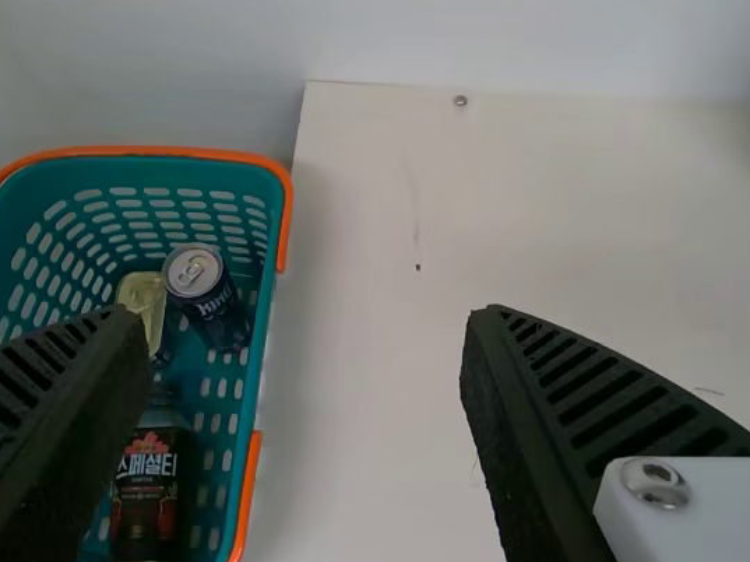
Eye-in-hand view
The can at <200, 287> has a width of 5.2 centimeters.
